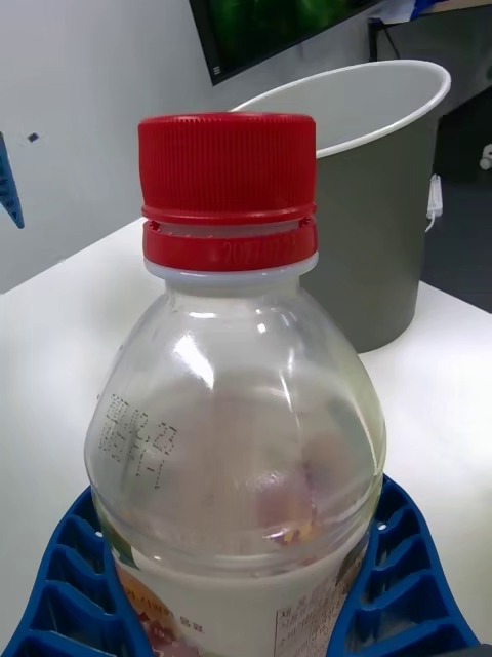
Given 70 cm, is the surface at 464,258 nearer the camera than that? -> Nope
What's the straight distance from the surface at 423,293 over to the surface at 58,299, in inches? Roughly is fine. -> 23 in
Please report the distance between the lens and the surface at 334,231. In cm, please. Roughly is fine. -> 32 cm
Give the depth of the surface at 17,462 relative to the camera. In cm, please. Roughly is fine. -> 45 cm
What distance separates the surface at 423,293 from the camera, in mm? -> 466 mm
